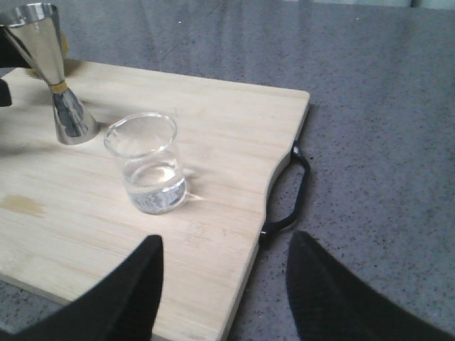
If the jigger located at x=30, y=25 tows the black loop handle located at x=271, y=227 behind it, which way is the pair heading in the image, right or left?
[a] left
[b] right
a
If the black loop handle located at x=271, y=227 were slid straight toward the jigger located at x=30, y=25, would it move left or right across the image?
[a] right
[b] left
b
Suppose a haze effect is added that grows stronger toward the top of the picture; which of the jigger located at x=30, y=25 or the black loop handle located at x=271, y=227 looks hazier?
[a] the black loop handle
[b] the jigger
b
